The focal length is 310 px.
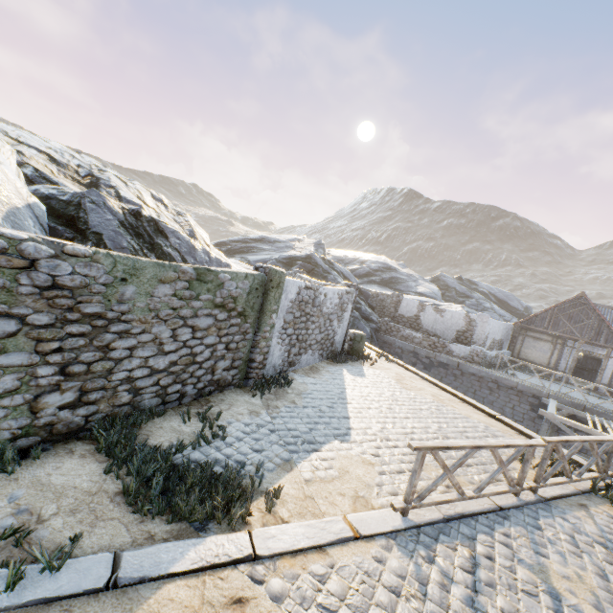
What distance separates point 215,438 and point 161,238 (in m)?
5.57

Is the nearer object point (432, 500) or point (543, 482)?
point (432, 500)

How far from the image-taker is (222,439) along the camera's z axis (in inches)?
221

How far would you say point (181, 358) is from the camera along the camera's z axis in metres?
6.21

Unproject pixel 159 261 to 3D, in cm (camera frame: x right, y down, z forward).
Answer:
(-256, -77, 533)

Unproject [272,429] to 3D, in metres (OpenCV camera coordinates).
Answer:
(-0.71, 2.57, 6.39)

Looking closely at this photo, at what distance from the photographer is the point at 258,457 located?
17.7 ft

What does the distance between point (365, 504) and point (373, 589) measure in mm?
1337

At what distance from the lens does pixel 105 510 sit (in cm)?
372

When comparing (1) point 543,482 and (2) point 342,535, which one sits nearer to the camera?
(2) point 342,535

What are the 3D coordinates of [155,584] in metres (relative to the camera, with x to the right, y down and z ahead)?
(-1.51, 2.78, 3.07)

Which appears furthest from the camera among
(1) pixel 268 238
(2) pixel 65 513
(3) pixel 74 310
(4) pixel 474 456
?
(1) pixel 268 238

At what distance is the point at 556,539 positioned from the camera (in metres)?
5.09

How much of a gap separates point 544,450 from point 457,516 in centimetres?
265

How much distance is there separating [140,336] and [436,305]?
26056 millimetres

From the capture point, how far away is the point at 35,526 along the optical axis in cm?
335

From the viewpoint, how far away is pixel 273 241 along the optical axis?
30.3 m

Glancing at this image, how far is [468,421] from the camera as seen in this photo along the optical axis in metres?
9.39

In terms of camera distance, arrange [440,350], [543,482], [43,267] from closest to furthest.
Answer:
1. [43,267]
2. [543,482]
3. [440,350]

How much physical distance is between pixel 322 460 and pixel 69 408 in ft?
13.9

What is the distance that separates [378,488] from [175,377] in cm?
435

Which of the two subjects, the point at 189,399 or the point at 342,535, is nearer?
the point at 342,535

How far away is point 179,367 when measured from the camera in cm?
622
